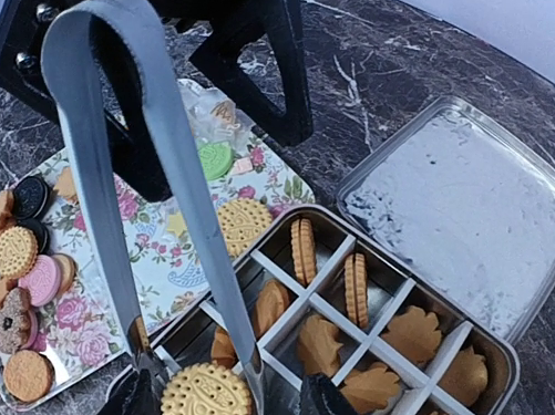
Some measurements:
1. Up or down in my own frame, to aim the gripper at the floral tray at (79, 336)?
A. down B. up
A
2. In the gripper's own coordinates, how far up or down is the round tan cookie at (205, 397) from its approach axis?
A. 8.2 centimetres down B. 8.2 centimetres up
A
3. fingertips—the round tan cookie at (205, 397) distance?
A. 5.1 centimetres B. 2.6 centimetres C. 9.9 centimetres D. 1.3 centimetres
C
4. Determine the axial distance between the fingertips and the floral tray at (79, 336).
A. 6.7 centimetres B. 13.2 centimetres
B
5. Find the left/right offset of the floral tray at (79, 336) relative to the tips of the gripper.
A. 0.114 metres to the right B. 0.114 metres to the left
B
